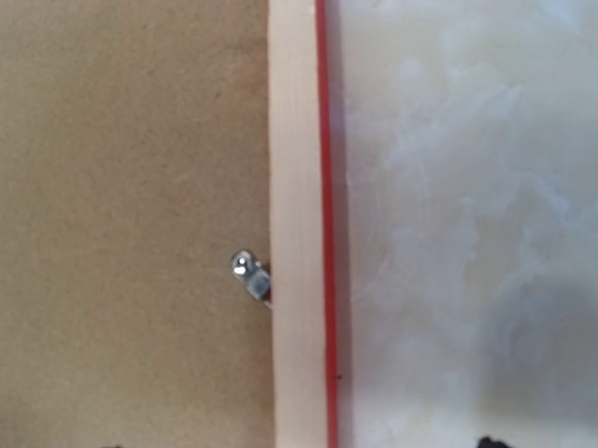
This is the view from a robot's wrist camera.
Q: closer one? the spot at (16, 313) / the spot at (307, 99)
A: The spot at (307, 99).
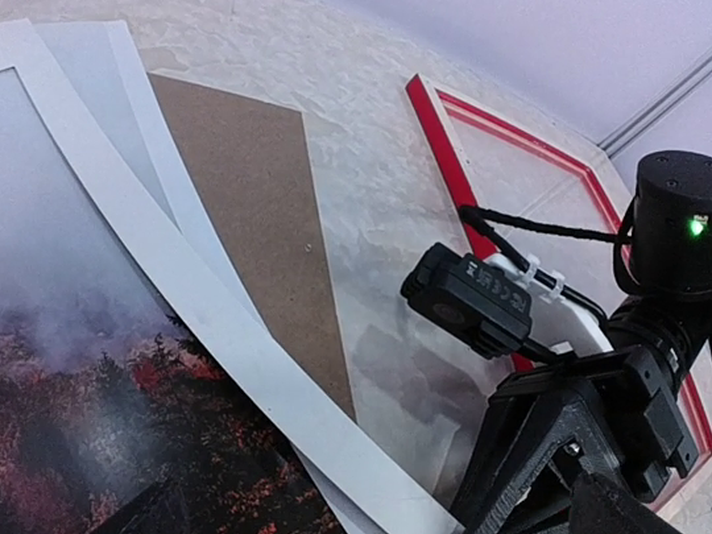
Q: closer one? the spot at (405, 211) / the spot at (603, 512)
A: The spot at (603, 512).
